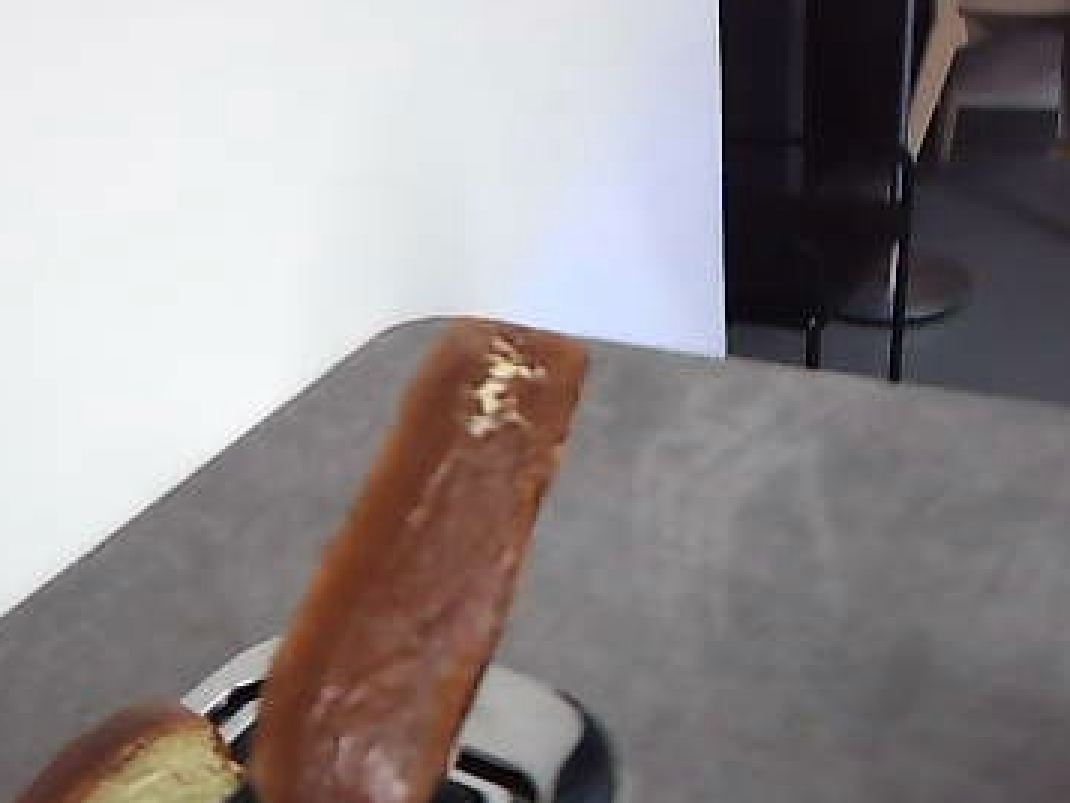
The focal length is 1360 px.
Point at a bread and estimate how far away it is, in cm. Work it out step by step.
Pixel: (409, 675)
Edges: (265, 695), (454, 742)
Size in pixels = sqrt((454 - 265)**2 + (742 - 695)**2) = 195 px
Physical size ~ 1.6 cm
Depth = focal length * physical size / size in pixels = 1360 * 1.6 / 195 = 11.2 cm
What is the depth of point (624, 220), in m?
1.448
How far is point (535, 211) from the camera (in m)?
1.290
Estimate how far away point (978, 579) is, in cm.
73.5
